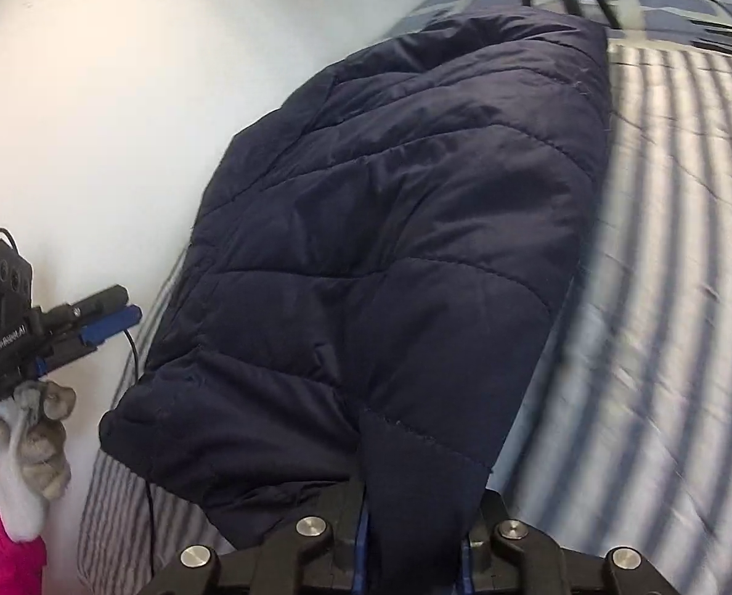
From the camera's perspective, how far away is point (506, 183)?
129 millimetres

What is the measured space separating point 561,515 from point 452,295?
0.101m

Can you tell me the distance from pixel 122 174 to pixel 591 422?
0.484 metres

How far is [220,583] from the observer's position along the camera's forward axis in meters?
0.057

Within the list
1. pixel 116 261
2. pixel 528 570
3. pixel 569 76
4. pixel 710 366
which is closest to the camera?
pixel 528 570

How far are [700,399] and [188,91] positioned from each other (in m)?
0.592

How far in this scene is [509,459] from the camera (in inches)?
5.58

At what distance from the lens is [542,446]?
0.137m

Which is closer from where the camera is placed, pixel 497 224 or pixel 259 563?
pixel 259 563

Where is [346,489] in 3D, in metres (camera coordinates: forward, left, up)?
(0.092, 0.006, -0.051)

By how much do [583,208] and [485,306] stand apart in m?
0.061

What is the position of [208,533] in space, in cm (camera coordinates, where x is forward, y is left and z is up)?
(21.4, 11.8, -16.0)

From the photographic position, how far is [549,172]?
122 mm

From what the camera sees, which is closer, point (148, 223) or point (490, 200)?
point (490, 200)

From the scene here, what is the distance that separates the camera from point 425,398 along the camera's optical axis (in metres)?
0.101

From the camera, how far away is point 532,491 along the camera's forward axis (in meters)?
0.130

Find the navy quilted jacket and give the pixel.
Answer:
(397, 248)

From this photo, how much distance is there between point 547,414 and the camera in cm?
14.2
